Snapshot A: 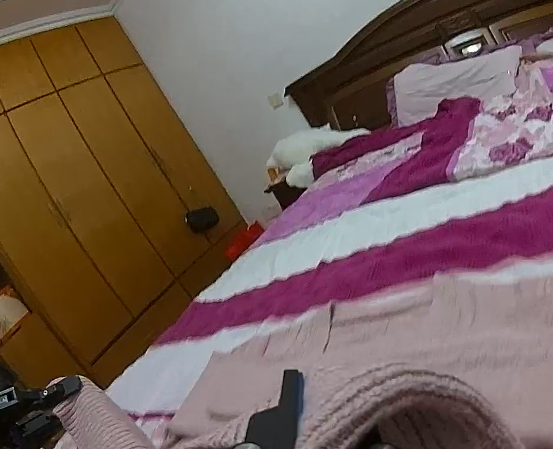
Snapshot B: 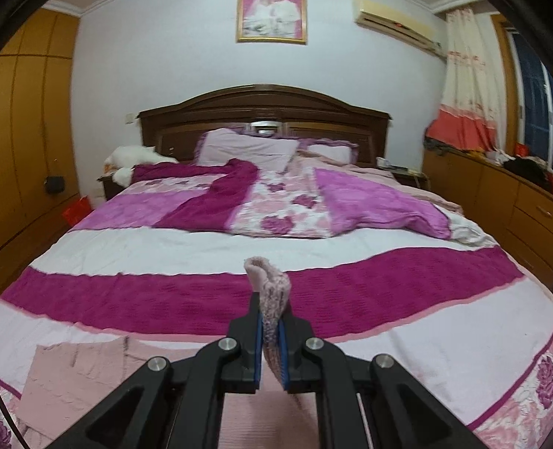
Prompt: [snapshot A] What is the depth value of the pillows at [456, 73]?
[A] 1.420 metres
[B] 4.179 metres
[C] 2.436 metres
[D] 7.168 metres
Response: A

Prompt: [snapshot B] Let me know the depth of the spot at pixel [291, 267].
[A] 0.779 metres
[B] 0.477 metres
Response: B

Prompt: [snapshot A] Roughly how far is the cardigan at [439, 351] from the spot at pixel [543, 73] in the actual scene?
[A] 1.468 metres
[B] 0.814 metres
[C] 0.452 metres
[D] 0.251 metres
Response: B

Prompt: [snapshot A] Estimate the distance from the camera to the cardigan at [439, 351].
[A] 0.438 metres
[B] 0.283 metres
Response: B

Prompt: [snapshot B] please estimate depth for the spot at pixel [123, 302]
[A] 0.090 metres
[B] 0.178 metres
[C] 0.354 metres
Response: C

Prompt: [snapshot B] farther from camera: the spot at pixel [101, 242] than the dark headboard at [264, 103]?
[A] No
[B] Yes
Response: A

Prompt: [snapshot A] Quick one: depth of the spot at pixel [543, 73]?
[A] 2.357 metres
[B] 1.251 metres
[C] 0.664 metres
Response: C

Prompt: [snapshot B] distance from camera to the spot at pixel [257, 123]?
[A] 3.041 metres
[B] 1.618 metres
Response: B

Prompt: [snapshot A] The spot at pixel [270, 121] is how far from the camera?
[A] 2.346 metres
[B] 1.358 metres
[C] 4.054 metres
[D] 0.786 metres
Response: A

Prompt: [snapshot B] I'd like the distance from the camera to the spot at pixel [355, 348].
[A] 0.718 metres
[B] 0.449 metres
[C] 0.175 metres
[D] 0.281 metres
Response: D

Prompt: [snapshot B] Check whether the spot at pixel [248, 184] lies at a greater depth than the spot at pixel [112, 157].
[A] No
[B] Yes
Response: A

